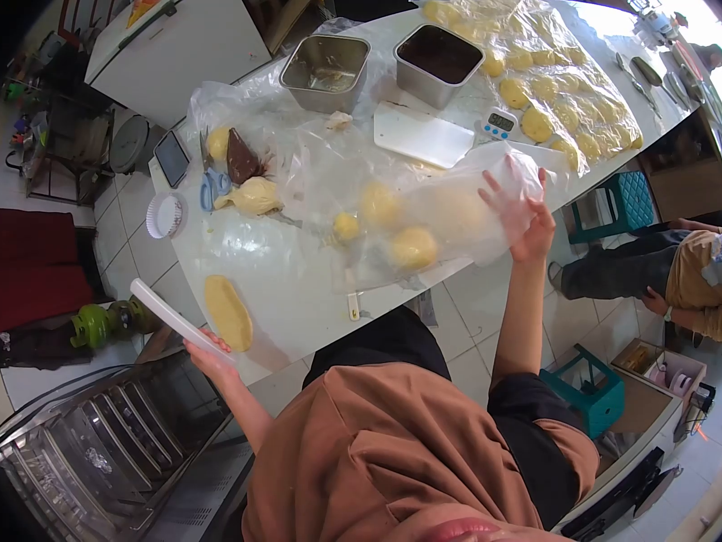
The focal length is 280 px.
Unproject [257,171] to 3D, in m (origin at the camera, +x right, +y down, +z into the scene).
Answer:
(-0.196, -0.185, 0.476)

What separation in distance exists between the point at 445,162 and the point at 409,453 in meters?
0.431

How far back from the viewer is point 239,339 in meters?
0.509

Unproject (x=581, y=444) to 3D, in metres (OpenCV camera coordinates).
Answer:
(0.183, 0.146, 0.144)

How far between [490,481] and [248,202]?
512 millimetres

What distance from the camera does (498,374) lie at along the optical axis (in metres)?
0.384

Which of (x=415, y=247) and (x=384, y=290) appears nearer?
(x=415, y=247)

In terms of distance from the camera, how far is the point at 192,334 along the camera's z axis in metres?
0.391

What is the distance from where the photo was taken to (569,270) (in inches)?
48.22

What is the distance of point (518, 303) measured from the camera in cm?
36.1

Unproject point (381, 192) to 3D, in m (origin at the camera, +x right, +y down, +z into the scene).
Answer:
(0.031, -0.123, 0.426)

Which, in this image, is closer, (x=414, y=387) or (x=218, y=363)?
(x=414, y=387)

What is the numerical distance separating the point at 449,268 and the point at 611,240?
1.519 metres

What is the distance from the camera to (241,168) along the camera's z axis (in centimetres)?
46.3

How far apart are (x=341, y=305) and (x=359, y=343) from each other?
0.089 meters

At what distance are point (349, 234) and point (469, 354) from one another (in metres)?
1.146

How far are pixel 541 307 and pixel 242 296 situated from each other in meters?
0.526

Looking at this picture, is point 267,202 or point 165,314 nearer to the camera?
point 165,314

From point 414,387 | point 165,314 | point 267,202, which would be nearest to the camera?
point 414,387

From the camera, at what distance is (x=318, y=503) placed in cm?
14.7

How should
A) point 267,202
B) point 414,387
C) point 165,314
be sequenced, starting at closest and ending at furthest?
point 414,387
point 165,314
point 267,202

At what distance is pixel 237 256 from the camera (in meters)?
0.508

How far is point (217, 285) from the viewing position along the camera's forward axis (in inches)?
20.05
